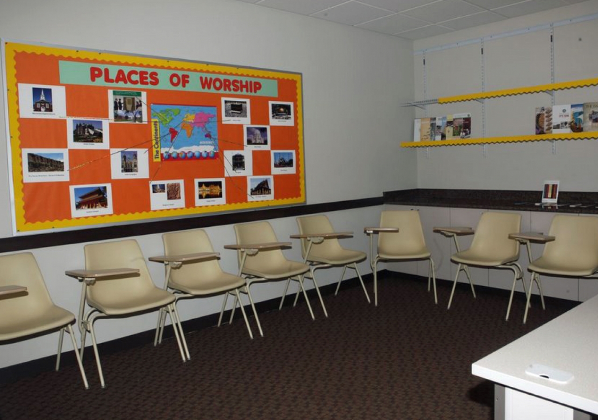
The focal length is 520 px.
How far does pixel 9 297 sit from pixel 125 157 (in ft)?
4.53

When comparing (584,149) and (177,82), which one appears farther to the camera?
(584,149)

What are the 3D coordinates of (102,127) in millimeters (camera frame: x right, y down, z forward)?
(-1557, -652, 4086)

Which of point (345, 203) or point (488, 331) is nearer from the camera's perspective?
point (488, 331)

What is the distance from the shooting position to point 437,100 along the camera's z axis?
639 centimetres

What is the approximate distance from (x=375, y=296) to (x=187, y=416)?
8.94 ft

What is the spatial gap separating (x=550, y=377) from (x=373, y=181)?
193 inches

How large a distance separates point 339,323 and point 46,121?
9.72ft

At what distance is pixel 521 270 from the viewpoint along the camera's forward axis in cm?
497

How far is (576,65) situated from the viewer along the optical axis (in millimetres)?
5383

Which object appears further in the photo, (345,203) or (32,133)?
(345,203)

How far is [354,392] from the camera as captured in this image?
333cm

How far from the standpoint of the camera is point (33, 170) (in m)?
3.75

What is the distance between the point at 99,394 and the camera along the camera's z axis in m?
3.42

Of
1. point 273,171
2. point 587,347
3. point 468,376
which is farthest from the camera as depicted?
point 273,171

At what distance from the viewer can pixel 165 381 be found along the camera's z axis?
3.59 meters

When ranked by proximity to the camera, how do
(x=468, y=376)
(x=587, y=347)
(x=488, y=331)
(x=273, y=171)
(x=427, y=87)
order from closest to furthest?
(x=587, y=347) → (x=468, y=376) → (x=488, y=331) → (x=273, y=171) → (x=427, y=87)

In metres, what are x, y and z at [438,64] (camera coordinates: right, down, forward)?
(1.77, -1.84, 6.55)

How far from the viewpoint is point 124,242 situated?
4.07 meters

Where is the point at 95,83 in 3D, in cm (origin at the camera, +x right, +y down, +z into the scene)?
(-159, -99, 404)

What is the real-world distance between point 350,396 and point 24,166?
2.77 m

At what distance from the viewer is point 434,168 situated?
6.78 m

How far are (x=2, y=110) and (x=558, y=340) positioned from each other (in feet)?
12.0
